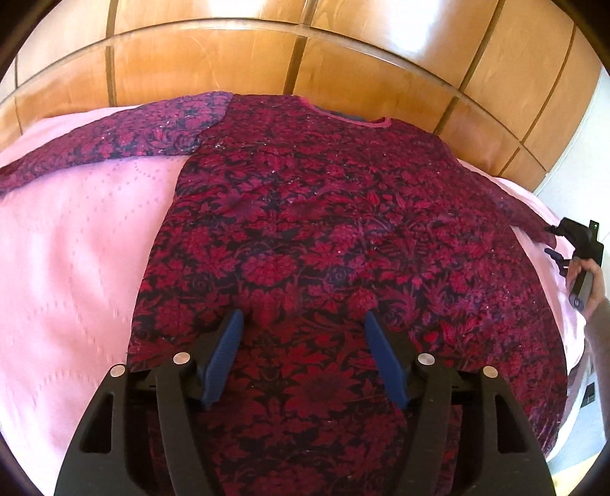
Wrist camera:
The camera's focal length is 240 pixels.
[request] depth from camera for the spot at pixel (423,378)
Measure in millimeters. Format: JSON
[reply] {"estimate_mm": 65}
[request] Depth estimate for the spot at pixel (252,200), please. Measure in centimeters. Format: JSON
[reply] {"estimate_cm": 14.6}
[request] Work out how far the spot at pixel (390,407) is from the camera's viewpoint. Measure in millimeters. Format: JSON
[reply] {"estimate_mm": 87}
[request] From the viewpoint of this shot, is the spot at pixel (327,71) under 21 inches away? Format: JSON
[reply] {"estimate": true}
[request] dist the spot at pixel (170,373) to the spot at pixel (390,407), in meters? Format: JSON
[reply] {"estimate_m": 0.093}
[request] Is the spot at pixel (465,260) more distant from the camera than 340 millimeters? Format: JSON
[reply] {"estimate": false}
